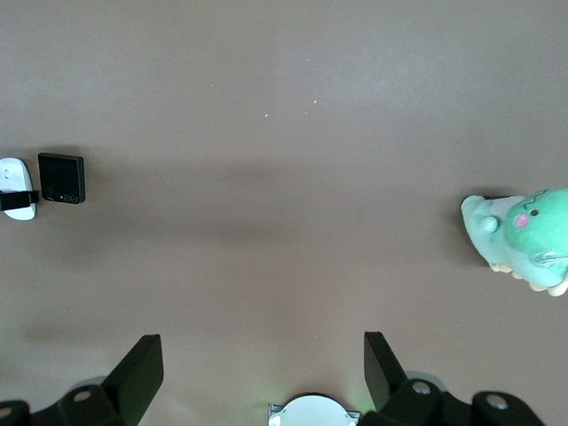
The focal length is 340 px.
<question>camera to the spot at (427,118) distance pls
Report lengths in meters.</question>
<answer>0.536</answer>
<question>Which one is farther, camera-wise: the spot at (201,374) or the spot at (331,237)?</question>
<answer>spot at (201,374)</answer>
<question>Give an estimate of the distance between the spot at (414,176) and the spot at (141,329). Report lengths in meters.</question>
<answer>0.599</answer>
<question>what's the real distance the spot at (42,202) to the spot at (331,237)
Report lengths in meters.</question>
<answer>0.536</answer>
